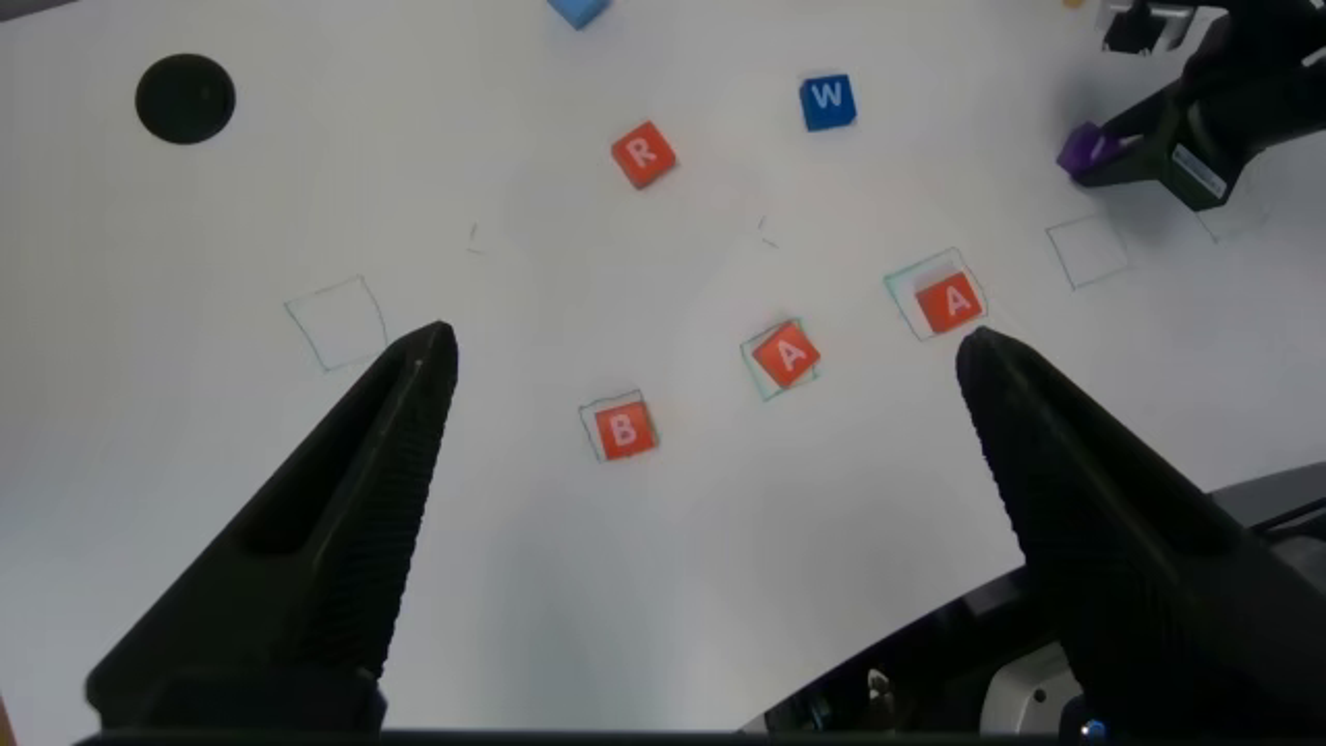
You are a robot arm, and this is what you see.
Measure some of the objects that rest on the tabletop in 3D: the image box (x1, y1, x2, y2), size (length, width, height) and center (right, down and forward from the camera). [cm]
blue letter block: [800, 75, 858, 133]; [3.5, 3.0, 1.8]; [10.8, -17.7, 44.4] cm

